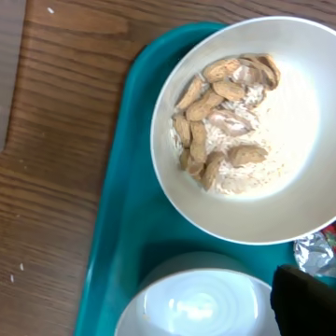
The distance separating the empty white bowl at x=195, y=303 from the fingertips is 6.2 inches.
